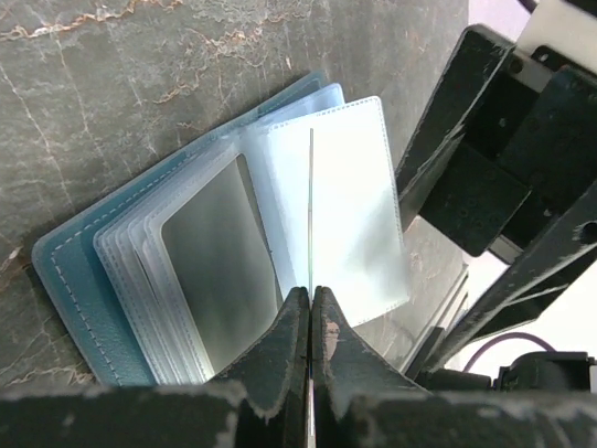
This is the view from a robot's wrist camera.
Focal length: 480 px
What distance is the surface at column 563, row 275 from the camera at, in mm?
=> 206 millimeters
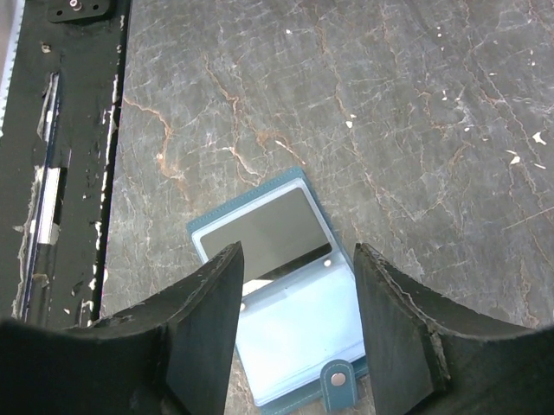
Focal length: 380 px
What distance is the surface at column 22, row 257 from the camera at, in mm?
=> 332 millimeters
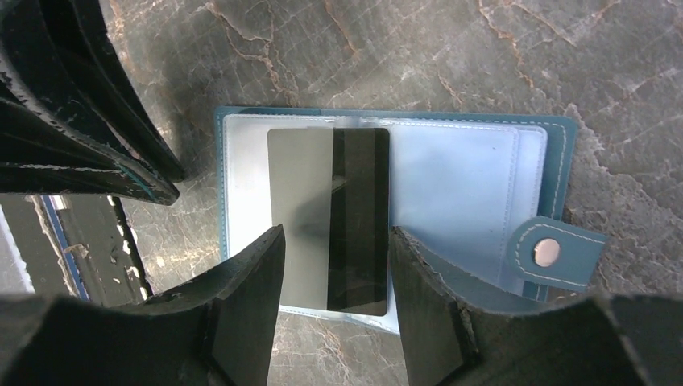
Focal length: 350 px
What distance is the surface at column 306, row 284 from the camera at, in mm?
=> 168 millimeters
